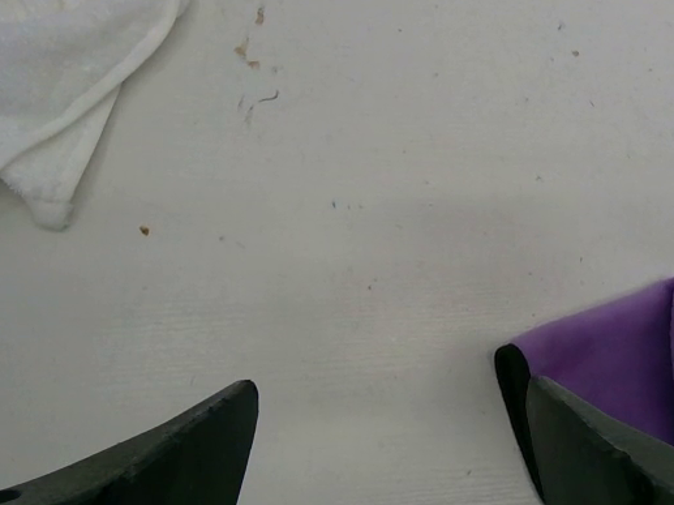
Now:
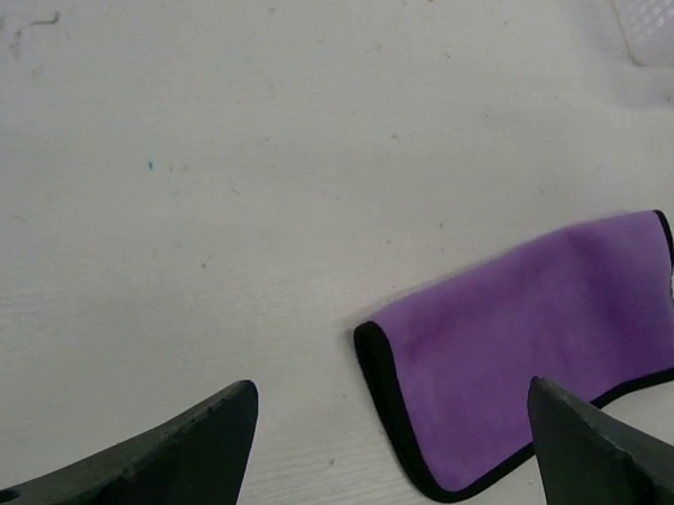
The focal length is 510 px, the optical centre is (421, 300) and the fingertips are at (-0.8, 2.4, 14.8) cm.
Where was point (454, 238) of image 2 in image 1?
[593, 272]
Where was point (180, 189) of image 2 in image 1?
[355, 224]
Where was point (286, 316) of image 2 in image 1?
[435, 335]
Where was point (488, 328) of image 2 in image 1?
[627, 360]
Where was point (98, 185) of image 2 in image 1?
[294, 220]
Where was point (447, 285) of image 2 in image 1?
[586, 315]
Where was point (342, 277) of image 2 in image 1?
[486, 303]
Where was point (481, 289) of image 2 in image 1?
[619, 320]
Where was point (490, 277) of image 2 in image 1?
[628, 310]
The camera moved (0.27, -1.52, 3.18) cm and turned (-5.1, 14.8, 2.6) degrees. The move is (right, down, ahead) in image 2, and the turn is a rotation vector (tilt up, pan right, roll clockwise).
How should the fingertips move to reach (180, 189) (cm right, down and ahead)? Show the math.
In image 1: (355, 224)
Lens distortion: small, but there's too little parallax to triangulate reliably
Depth ≈ 29.2 cm
Right of the camera ≈ -14.0 cm
Down from the camera ≈ -6.4 cm
From the fingertips = (right, down, depth) - fingertips = (-14.0, -6.4, 29.2) - (-0.8, 2.4, 14.8) = (-13.2, -8.8, 14.4) cm
Between the fingers? no
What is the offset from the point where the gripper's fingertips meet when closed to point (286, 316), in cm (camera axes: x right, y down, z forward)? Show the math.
In image 1: (435, 335)
Lens distortion: small
Without the rotation = (435, 335) rotated by (5.1, -14.8, -2.6) degrees = (302, 292)
Disparity in y = 292 - 316 = -24 px
Pixels from centre = 292 - 300 = -8 px
Depth = (focal length · move down - pixels from centre · move ahead) / disparity = (510 · (-1.52) - (-8) · 3.18) / (-24) = (-775.2 - (-25.44)) / (-24) = -749.76 / (-24) = 31.2 cm
Right of the camera = (x - centre x) · depth / focal length = (286 - 421) · 31.2 / 510 = -8.3 cm
Down from the camera = (y - centre y) · depth / focal length = (316 - 300) · 31.2 / 510 = 1.0 cm
From the fingertips = (right, down, depth) - fingertips = (-8.3, 1.0, 31.2) - (-0.8, 2.4, 14.8) = (-7.5, -1.4, 16.4) cm
Between the fingers? no
